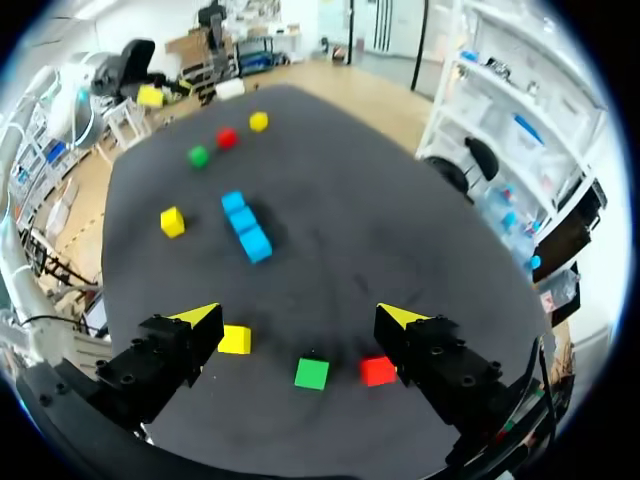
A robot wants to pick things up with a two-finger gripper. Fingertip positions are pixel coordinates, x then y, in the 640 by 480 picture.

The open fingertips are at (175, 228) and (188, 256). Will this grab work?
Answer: No

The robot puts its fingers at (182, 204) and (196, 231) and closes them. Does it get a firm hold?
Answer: No

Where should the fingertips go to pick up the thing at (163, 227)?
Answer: [[162, 232], [188, 219]]

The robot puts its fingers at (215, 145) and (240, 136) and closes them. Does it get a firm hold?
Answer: Yes

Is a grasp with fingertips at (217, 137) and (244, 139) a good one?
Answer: Yes

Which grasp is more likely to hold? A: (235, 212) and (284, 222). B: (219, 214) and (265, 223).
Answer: B

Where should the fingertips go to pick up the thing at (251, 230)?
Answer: [[230, 237], [262, 220]]

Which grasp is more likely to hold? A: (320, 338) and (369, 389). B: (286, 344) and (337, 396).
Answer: B

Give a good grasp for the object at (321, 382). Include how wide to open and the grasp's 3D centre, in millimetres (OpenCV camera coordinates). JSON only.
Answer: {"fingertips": [[288, 367], [335, 374]], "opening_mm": 52, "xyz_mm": [7, 152, 194]}

